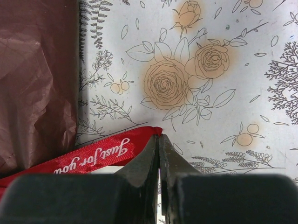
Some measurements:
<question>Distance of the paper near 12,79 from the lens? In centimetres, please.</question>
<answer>approx. 16.1 cm</answer>
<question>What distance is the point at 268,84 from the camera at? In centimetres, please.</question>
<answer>approx. 14.1 cm</answer>
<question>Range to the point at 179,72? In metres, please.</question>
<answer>approx. 0.163 m</answer>
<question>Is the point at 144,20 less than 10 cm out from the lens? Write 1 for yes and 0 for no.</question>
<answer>0</answer>
